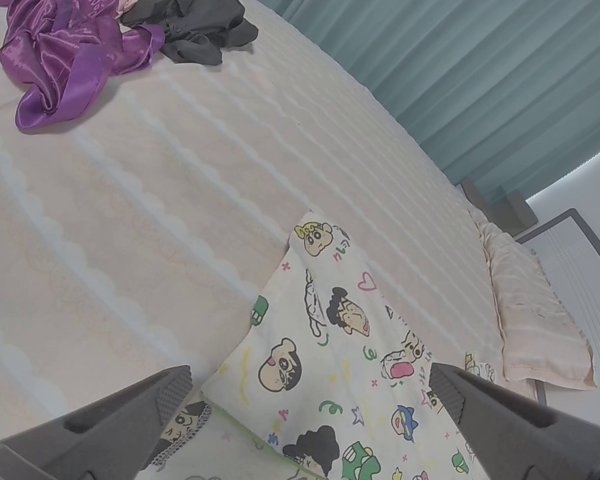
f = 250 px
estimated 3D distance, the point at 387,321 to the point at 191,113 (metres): 0.340
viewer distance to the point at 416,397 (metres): 0.250
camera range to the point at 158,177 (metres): 0.213
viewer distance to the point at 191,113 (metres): 0.279
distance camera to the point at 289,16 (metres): 1.085
